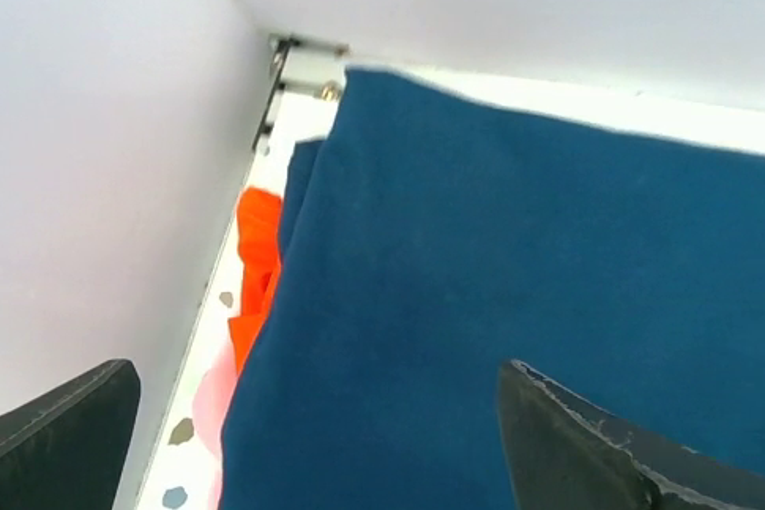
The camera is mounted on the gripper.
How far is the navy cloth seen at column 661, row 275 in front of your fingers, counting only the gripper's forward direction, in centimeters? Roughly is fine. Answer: Around 7 centimeters
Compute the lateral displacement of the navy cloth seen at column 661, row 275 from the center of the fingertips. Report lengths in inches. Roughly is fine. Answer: 5 inches right
